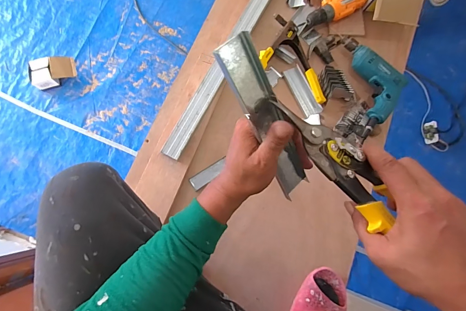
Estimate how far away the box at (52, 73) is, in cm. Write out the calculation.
Edge pixels: (28, 72), (76, 72)
True size ≈ 27.0 cm
Size in pixels = 76 - 28 = 48 px
Focal length ≈ 280 px
Depth = focal length * true size / size in pixels = 280 * 27.0 / 48 = 157.5 cm
